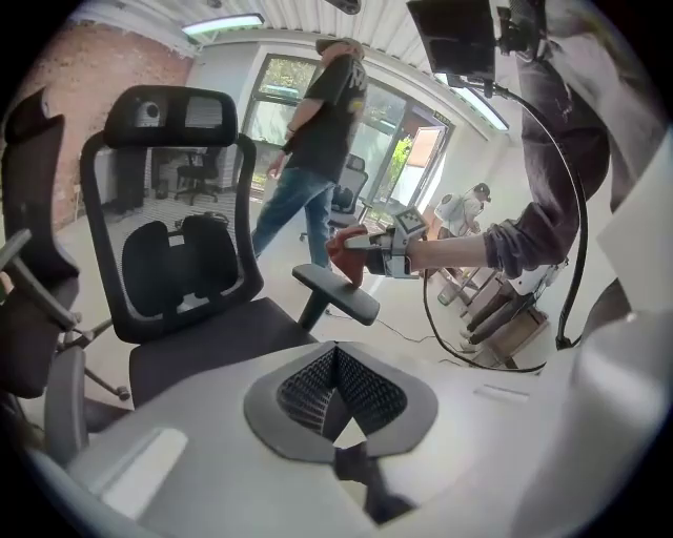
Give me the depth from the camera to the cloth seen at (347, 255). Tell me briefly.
About 36.9 cm.
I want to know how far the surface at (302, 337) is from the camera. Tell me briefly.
42.6 cm from the camera.
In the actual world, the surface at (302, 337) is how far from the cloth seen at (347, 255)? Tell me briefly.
26.7 cm
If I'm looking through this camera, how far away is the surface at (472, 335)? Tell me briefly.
Looks like 126.4 cm.
